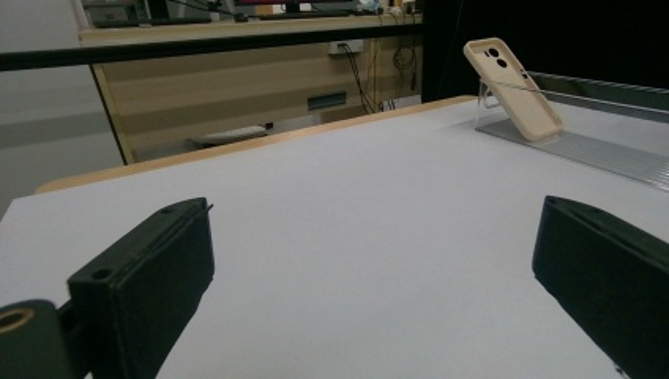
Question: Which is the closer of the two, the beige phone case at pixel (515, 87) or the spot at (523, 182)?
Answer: the spot at (523, 182)

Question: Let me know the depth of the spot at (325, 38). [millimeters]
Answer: 1199mm

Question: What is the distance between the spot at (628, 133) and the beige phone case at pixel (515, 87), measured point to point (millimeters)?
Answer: 141mm

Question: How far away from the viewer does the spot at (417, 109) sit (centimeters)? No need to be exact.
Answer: 63cm

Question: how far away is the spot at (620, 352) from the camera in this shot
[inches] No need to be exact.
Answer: 3in

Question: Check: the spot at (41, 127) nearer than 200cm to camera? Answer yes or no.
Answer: yes

